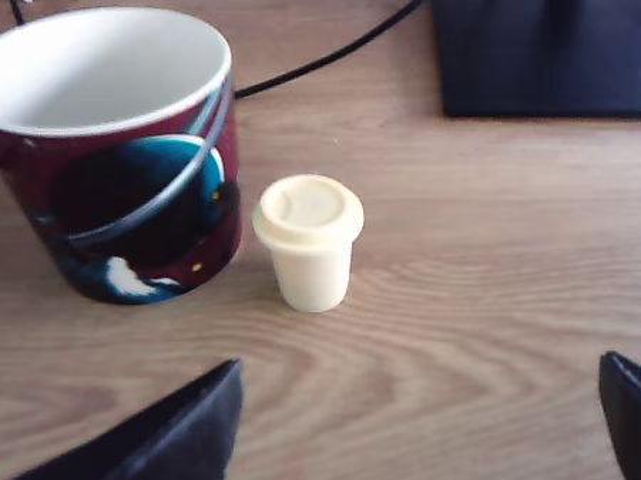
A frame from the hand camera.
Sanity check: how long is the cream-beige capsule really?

~0.048 m.

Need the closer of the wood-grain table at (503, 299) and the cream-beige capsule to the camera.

The cream-beige capsule.

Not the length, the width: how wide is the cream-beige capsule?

~0.033 m.

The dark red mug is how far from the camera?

~0.190 m.

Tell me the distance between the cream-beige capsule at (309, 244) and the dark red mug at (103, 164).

~0.066 m.

